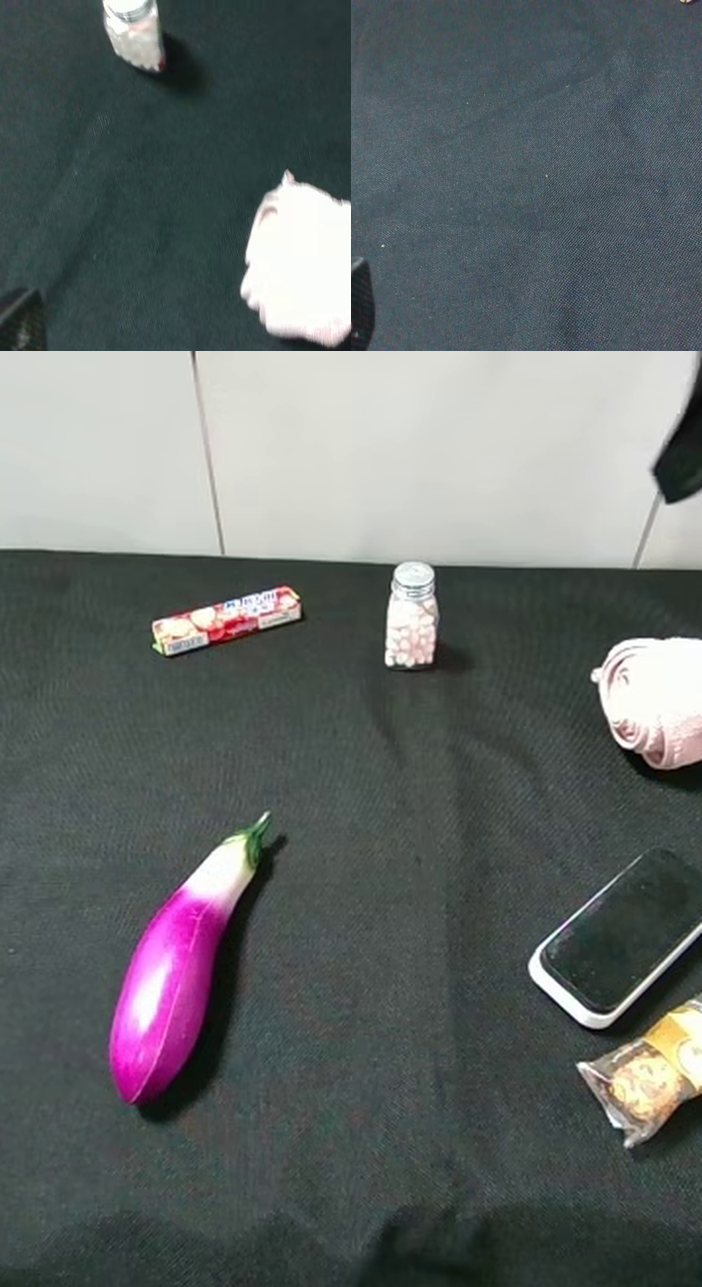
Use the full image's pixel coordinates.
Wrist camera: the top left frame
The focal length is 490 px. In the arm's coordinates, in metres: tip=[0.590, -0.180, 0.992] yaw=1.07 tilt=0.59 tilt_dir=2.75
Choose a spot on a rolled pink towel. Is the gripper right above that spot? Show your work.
Rolled pink towel: pixel (311, 265)
Going straight down, the gripper lands at: (233, 296)
Gap right in the picture ≈ 0.048 m
Gap up in the picture ≈ 0.020 m
Picture right, in the arm's axes = (cos(yaw), sin(yaw)) = (cos(1.07), sin(1.07)) = (0.480, 0.877)
Picture up, in the arm's axes = (-sin(yaw), cos(yaw)) = (-0.877, 0.480)
Move = gap right × picture right + gap up × picture up = 0.048 × (0.480, 0.877) + 0.020 × (-0.877, 0.480) = (0.005, 0.052) m
Goal = tip + move = (0.590, -0.180) + (0.005, 0.052) = (0.595, -0.128) m
Length of the move = √(0.005² + 0.052²) = 0.052 m
Lined up (within 0.02 m)? 0.052 ≥ 0.02, so no
